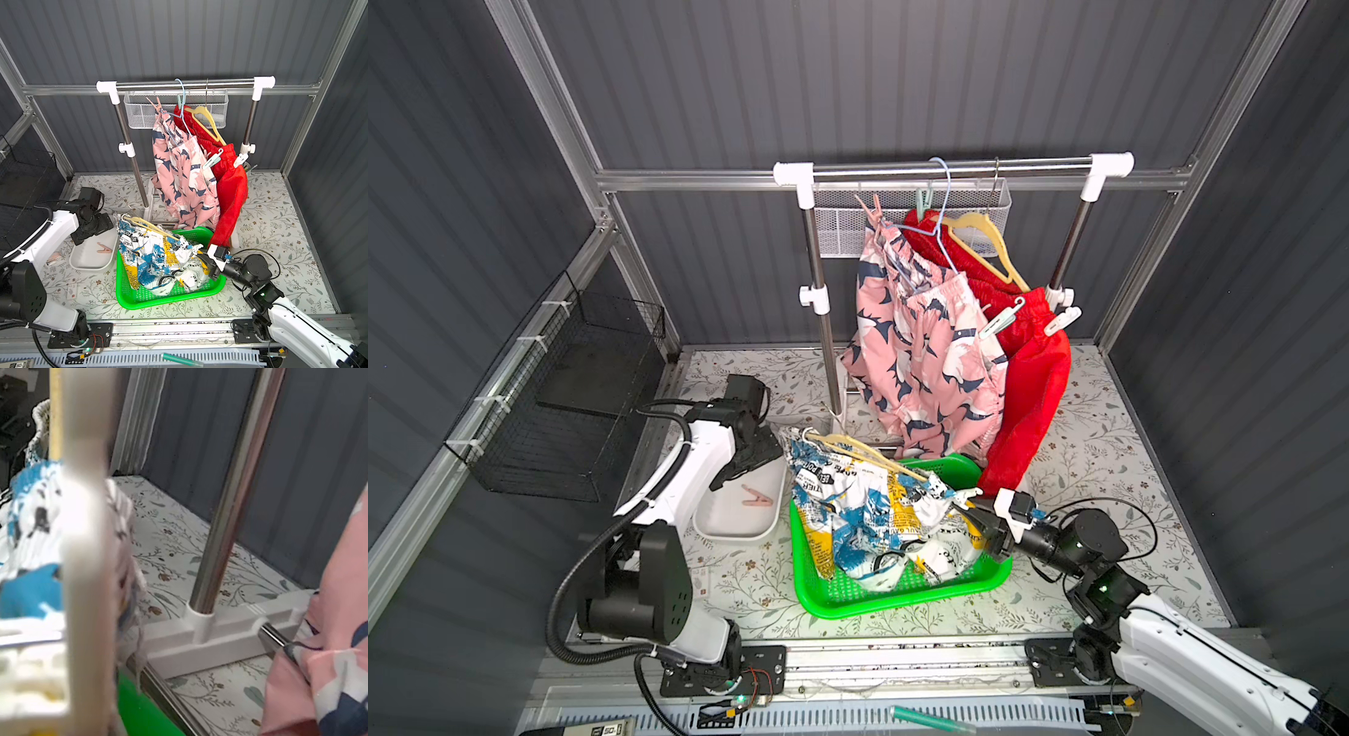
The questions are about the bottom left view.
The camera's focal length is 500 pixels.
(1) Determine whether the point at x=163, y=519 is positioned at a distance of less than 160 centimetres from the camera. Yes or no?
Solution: Yes
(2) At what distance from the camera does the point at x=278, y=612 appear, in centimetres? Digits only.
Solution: 55.2
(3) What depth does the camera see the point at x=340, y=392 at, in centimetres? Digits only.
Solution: 69.7
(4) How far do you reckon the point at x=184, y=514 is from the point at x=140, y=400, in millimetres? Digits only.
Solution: 246
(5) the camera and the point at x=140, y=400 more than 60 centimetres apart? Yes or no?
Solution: Yes
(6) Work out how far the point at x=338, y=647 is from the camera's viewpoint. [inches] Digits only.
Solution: 13.8
